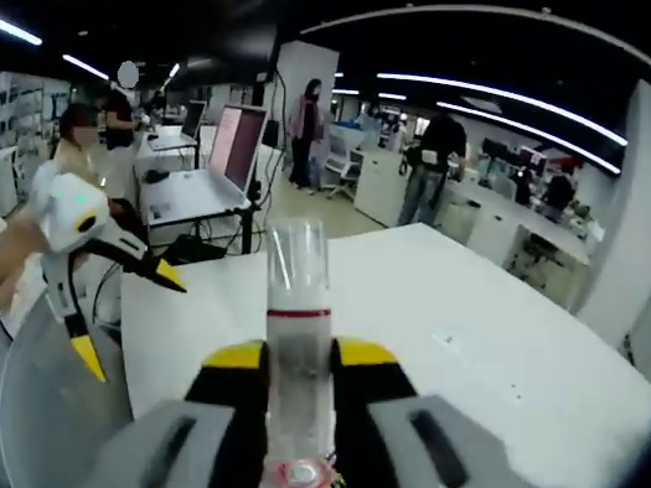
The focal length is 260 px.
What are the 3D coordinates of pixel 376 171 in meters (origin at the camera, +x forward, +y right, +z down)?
(2.895, 0.598, -0.831)

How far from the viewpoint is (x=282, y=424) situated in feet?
0.32

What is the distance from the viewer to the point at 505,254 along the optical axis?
6.080 ft

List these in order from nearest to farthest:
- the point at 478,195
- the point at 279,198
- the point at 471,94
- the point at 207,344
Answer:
the point at 207,344 < the point at 478,195 < the point at 279,198 < the point at 471,94

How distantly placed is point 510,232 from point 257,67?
7.235 ft

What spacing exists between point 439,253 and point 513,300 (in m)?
0.34

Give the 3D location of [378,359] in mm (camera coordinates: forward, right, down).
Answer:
(91, 21, 45)

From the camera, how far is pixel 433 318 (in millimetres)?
568

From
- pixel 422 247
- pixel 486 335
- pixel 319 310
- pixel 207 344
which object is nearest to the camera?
pixel 319 310

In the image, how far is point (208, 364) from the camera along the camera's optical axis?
80 mm

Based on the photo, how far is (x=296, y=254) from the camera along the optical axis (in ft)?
0.35

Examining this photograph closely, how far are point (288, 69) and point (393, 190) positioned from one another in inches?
112.82

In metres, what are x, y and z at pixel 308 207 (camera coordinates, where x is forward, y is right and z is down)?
(3.025, -0.202, -0.429)

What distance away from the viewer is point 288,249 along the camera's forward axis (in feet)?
0.35

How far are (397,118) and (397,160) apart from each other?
7.792 ft

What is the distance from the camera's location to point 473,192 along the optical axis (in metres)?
2.35

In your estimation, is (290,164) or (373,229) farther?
(290,164)

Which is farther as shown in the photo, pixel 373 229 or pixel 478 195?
pixel 373 229

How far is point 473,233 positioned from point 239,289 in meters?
2.17

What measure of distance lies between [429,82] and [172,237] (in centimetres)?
519.5

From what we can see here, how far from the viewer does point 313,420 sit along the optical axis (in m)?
0.10

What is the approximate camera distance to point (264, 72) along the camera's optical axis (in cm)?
36.4
